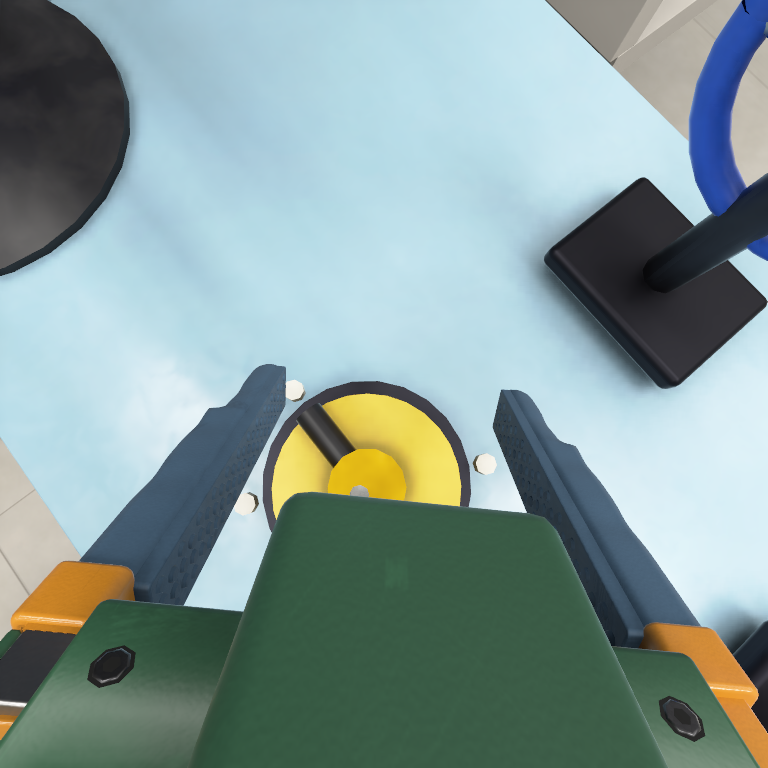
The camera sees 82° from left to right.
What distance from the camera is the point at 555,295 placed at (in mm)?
337

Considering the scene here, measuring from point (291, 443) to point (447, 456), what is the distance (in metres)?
0.076

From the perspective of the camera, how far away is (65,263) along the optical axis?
0.328 metres

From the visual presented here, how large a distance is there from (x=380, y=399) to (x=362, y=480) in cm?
4.1

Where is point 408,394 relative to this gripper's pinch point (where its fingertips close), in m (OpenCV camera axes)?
(0.012, 0.001, 0.094)

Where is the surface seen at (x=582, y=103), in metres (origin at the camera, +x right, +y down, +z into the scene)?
(0.167, -0.235, 0.369)

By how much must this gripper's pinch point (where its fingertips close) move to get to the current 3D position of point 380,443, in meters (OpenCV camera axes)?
(-0.005, 0.024, 0.044)

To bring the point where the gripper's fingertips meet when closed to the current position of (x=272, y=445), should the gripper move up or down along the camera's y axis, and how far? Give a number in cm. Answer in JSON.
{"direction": "down", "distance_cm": 3.1}

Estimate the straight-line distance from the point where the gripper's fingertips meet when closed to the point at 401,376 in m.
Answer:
0.154

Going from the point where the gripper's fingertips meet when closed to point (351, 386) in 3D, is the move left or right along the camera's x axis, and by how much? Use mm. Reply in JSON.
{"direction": "left", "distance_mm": 22}

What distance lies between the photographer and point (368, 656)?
3.3 cm

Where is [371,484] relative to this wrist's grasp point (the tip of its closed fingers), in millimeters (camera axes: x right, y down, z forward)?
(-9, 41, 32)

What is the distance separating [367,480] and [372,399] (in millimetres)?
40

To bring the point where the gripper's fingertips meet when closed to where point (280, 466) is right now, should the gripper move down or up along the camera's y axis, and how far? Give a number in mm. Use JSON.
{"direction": "down", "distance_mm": 34}

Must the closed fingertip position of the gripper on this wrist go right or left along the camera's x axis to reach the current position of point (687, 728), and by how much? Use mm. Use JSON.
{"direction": "right", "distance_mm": 32}

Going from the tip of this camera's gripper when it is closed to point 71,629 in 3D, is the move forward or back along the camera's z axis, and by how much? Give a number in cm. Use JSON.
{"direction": "back", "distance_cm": 10.6}

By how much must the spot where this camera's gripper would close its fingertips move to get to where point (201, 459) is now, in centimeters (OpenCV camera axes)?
(-4.6, 1.3, -6.4)

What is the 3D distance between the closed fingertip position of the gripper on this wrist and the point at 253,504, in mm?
120

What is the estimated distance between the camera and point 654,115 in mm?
369

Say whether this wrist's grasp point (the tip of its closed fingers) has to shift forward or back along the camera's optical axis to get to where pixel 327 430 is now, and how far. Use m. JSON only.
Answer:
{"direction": "forward", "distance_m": 0.037}
